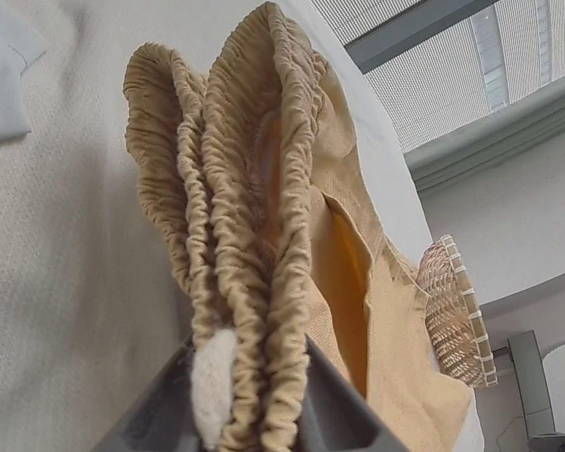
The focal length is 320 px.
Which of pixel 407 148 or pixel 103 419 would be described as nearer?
pixel 103 419

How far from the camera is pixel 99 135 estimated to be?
117 millimetres

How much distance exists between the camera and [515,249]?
1689 mm

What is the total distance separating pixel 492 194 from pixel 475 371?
172.5 cm

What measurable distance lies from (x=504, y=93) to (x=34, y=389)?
202.5cm

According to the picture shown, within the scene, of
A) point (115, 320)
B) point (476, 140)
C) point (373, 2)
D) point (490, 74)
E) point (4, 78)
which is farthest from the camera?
point (476, 140)

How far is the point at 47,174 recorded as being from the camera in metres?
0.10

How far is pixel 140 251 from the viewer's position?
0.404ft

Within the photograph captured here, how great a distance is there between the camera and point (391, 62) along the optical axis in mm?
1272

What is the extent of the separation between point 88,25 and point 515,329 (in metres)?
2.60

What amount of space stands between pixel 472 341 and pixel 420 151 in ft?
4.92

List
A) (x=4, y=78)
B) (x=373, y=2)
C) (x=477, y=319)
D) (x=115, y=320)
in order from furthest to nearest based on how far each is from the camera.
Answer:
(x=373, y=2) > (x=477, y=319) > (x=115, y=320) > (x=4, y=78)

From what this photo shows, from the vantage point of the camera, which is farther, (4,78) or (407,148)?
(407,148)

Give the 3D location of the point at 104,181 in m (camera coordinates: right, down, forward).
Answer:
(-0.070, -0.016, 0.116)

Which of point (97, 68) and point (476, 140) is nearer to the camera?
point (97, 68)

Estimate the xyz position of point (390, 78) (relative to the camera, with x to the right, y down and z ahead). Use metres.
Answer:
(0.510, -0.652, 1.352)

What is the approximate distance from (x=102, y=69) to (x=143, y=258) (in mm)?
90

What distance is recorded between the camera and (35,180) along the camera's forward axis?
3.61 inches

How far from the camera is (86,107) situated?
0.374 feet

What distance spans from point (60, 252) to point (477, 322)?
1.662ft

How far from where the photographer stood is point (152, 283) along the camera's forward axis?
12.4 centimetres

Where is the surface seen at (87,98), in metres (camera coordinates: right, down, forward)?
(-0.083, -0.052, 0.115)

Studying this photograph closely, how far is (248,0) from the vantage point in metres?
0.32
